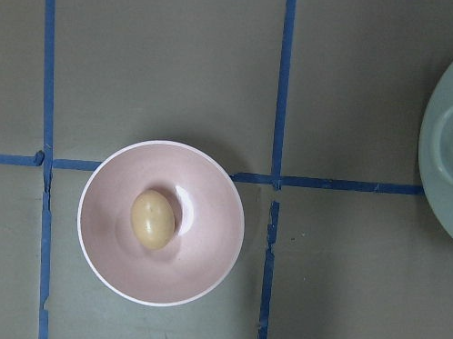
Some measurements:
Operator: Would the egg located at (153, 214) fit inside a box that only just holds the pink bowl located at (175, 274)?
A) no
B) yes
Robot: B
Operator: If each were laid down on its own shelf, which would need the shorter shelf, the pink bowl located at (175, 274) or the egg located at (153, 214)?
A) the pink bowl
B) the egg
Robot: B
